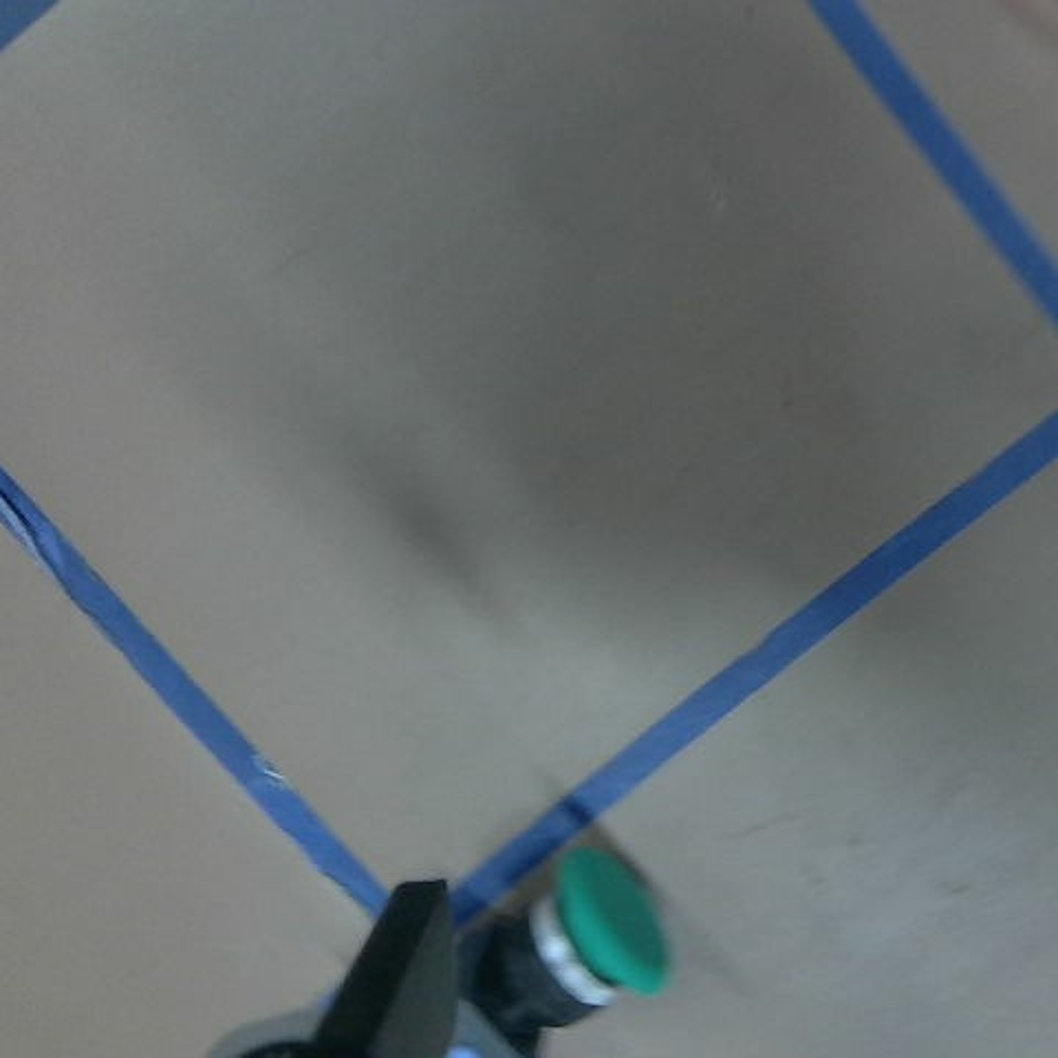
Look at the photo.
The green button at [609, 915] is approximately 2.1 centimeters in width.
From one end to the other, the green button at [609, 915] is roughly 3.8 centimeters.
